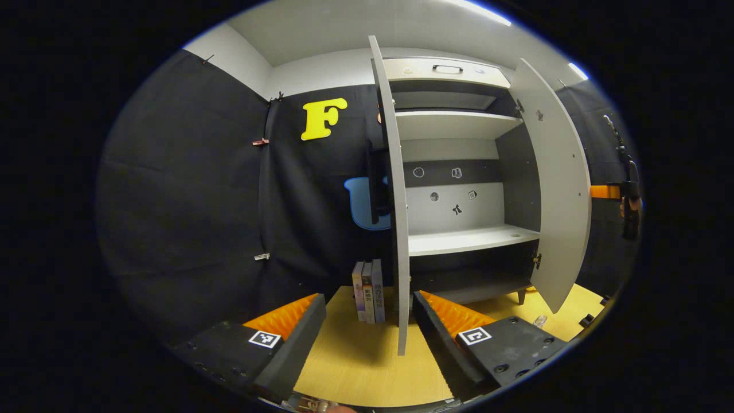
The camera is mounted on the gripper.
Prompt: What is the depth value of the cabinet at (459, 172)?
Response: From the viewpoint of this photo, the cabinet at (459, 172) is 69.9 centimetres away.

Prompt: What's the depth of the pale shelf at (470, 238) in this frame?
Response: The pale shelf at (470, 238) has a depth from the camera of 55.4 centimetres.

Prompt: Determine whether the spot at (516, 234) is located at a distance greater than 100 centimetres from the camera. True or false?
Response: false

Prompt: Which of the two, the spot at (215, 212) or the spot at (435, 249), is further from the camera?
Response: As for the spot at (215, 212) and the spot at (435, 249), the farther away is the spot at (215, 212).

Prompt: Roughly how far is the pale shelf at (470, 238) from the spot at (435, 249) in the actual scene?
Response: distance from the pale shelf at (470, 238) to the spot at (435, 249) is roughly 17.9 centimetres

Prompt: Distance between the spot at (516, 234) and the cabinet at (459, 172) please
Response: The real-world distance between the spot at (516, 234) and the cabinet at (459, 172) is approximately 37.7 centimetres.

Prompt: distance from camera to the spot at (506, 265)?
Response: In this image, the depth of the spot at (506, 265) is roughly 60.5 centimetres.

